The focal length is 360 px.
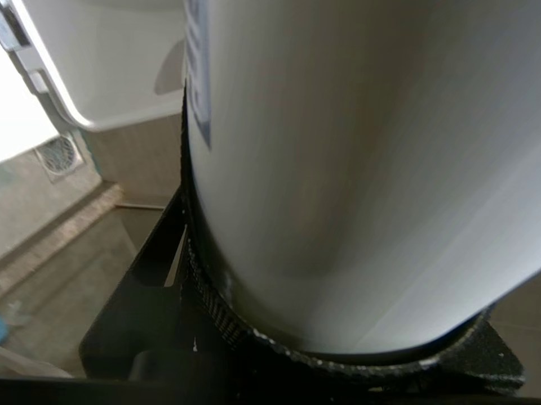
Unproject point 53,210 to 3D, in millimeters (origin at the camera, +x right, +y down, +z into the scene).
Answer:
(-504, 19, 801)

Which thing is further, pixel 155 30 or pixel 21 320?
pixel 21 320

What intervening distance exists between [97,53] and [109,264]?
0.719 meters

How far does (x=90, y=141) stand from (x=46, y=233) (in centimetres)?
25.6

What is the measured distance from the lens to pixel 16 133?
1.086 feet

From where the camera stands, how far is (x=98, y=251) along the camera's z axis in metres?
0.869

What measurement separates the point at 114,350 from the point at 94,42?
1.000 ft

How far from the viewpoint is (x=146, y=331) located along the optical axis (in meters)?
0.073

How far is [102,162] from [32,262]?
297mm

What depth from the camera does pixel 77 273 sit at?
2.685ft

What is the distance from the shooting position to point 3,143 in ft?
1.055

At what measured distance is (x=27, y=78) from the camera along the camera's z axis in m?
0.336

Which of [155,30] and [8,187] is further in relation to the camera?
[8,187]

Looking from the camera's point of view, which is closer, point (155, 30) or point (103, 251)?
point (155, 30)

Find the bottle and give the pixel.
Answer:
[366, 168]

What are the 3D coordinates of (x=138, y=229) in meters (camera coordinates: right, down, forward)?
(-0.341, 0.068, 0.907)

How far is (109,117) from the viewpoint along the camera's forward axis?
0.339 meters

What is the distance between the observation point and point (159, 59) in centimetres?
29.0
